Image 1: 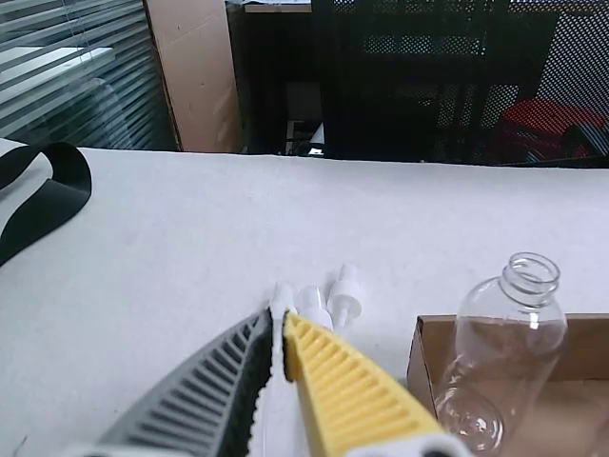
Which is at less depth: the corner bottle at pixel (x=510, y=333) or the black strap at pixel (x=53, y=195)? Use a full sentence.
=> Of the corner bottle at pixel (x=510, y=333) and the black strap at pixel (x=53, y=195), the lower depth value goes to the corner bottle.
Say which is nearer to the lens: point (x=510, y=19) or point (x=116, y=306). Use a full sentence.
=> Of point (x=510, y=19) and point (x=116, y=306), nearest the camera position is point (x=116, y=306).
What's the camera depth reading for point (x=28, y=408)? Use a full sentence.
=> Seen from the camera, point (x=28, y=408) lies at a depth of 25.4 centimetres.
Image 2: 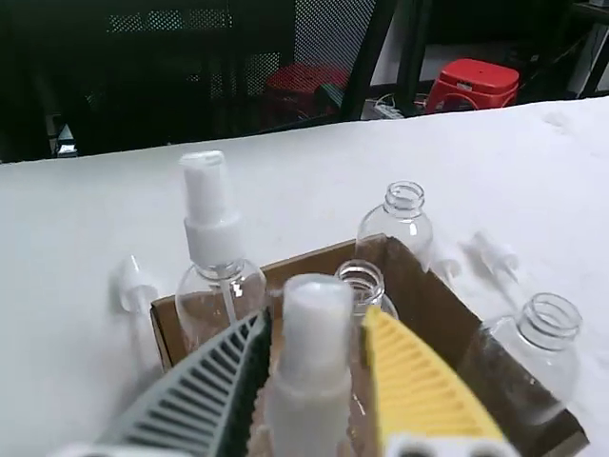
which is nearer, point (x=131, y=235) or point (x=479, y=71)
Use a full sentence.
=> From the camera's viewpoint, the closer of point (x=131, y=235) and point (x=479, y=71) is point (x=131, y=235).
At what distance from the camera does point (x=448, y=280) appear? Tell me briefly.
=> The camera depth at point (x=448, y=280) is 33.1 centimetres.
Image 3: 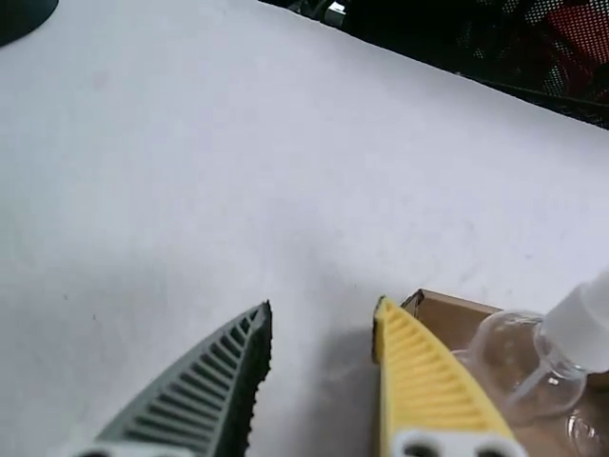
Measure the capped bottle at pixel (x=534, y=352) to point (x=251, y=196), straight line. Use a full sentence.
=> The 3D distance between the capped bottle at pixel (x=534, y=352) and point (x=251, y=196) comes to 19.3 centimetres.
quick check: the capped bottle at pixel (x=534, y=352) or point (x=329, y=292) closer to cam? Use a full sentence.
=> Between the capped bottle at pixel (x=534, y=352) and point (x=329, y=292), the one more in the foreground is the capped bottle at pixel (x=534, y=352).
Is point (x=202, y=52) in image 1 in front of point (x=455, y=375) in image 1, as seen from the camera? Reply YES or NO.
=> NO
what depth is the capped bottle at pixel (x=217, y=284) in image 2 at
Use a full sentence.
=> In camera coordinates, the capped bottle at pixel (x=217, y=284) in image 2 has a depth of 18.1 centimetres.
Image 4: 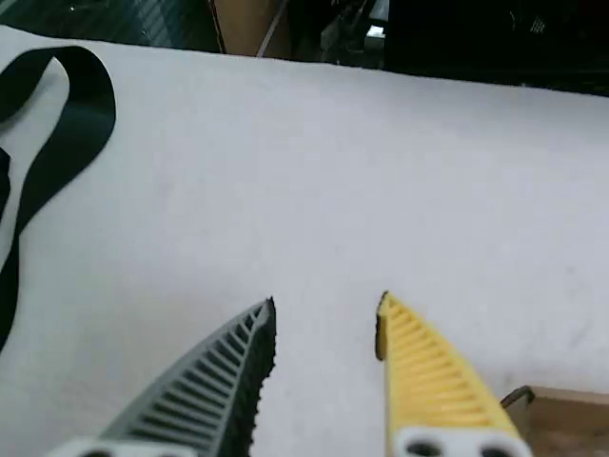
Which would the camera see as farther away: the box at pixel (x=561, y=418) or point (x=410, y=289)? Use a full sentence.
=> Of the pair the box at pixel (x=561, y=418) and point (x=410, y=289), the one farther out is point (x=410, y=289).
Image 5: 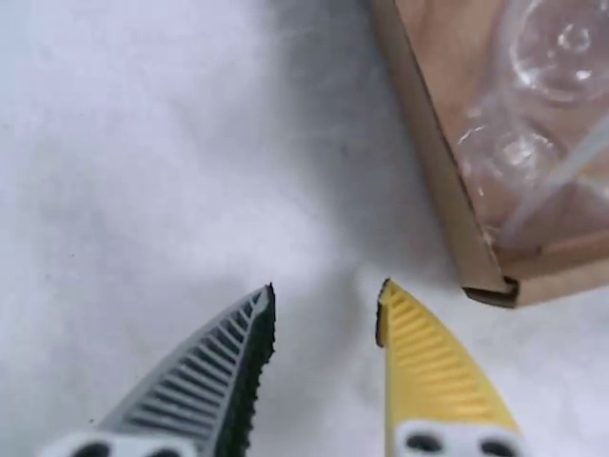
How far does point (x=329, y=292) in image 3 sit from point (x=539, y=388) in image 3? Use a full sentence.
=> The segment joining point (x=539, y=388) in image 3 and point (x=329, y=292) in image 3 has a length of 12.9 centimetres.
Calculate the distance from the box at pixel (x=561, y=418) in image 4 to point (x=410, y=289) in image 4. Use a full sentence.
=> The vector from the box at pixel (x=561, y=418) in image 4 to point (x=410, y=289) in image 4 has a length of 10.3 centimetres.
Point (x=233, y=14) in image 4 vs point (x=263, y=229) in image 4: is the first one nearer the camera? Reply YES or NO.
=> NO
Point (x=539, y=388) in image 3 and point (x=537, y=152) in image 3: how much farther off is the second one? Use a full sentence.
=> How much farther point (x=537, y=152) in image 3 is than point (x=539, y=388) in image 3 from the camera: 22.2 centimetres.
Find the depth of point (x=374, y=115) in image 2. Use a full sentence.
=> From the lens, point (x=374, y=115) in image 2 is about 236.5 centimetres away.
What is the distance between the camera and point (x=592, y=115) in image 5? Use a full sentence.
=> The range from the camera to point (x=592, y=115) in image 5 is 15.2 centimetres.
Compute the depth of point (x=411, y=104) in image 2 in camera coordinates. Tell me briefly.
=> The camera depth at point (x=411, y=104) in image 2 is 240.1 centimetres.
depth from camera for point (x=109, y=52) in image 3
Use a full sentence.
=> By my estimate, point (x=109, y=52) in image 3 is 34.1 centimetres from the camera.
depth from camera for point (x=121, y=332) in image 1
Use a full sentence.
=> The photo places point (x=121, y=332) in image 1 at a depth of 30.0 centimetres.
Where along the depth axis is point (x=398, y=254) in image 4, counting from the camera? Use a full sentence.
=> From the lens, point (x=398, y=254) in image 4 is about 29.1 centimetres away.
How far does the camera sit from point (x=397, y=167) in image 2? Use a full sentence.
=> The photo places point (x=397, y=167) in image 2 at a depth of 46.1 centimetres.
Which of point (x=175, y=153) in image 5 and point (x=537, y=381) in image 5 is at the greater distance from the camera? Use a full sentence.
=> Of the pair point (x=175, y=153) in image 5 and point (x=537, y=381) in image 5, the one farther out is point (x=175, y=153) in image 5.
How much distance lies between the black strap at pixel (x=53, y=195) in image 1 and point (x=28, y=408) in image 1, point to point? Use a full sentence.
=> The actual distance between the black strap at pixel (x=53, y=195) in image 1 and point (x=28, y=408) in image 1 is close to 24.3 centimetres.
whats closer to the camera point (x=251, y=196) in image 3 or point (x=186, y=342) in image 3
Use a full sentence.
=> Between point (x=251, y=196) in image 3 and point (x=186, y=342) in image 3, the one closer to the camera is point (x=186, y=342) in image 3.
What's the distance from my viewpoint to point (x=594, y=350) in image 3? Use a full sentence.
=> Measured from the camera, point (x=594, y=350) in image 3 is 13.8 centimetres away.
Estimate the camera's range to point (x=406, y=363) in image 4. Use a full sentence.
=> The photo places point (x=406, y=363) in image 4 at a depth of 9.8 centimetres.
